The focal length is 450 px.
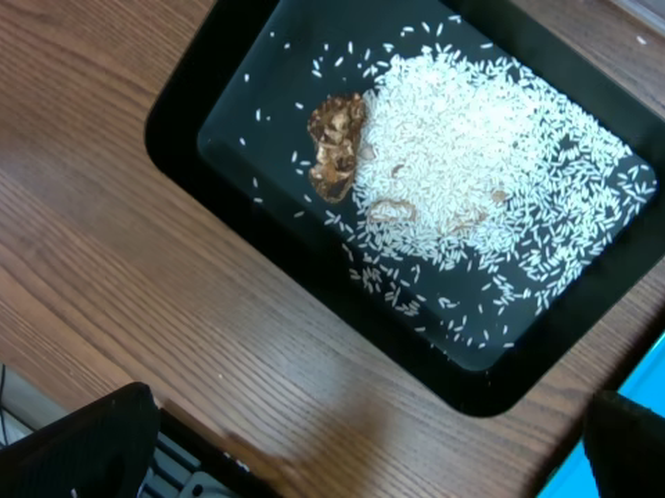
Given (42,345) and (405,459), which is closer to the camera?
(405,459)

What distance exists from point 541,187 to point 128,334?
31.2 cm

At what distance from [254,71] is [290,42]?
0.029m

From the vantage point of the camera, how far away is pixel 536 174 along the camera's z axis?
9.96 inches

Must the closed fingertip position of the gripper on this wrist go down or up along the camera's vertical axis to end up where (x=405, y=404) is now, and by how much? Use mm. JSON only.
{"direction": "down", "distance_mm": 73}

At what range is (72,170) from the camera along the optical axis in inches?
13.44

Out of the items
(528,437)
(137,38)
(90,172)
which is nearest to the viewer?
(528,437)

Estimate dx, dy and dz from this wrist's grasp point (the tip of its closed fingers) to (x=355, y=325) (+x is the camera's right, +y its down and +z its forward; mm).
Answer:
(6, 11, 171)

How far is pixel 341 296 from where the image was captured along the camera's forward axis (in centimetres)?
28.4

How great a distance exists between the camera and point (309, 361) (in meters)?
0.319

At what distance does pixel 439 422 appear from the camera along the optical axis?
0.301 metres

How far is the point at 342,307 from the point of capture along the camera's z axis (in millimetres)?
275

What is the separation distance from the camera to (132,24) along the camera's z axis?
12.17 inches

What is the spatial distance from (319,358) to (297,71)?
0.191 metres

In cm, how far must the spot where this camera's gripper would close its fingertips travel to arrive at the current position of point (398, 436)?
24.1

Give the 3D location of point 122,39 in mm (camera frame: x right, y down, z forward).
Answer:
(-139, -140, 313)

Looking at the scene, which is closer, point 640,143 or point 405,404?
point 640,143

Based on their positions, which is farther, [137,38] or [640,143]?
[137,38]

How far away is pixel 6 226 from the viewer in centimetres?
36.7

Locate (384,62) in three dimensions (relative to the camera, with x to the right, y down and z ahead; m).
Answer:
(0.031, -0.111, 0.266)

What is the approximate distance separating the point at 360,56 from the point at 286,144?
7.1cm

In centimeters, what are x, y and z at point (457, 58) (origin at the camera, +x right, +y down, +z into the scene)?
(7.3, -11.0, 25.4)

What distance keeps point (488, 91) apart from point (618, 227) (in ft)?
0.359

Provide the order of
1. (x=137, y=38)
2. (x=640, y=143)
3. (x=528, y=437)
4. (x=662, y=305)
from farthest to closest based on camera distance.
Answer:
1. (x=137, y=38)
2. (x=528, y=437)
3. (x=662, y=305)
4. (x=640, y=143)

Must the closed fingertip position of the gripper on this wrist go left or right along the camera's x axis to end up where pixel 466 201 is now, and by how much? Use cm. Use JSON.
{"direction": "right", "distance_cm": 7.3}

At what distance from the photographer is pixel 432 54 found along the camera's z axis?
0.257 m

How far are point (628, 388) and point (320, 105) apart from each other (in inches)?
9.79
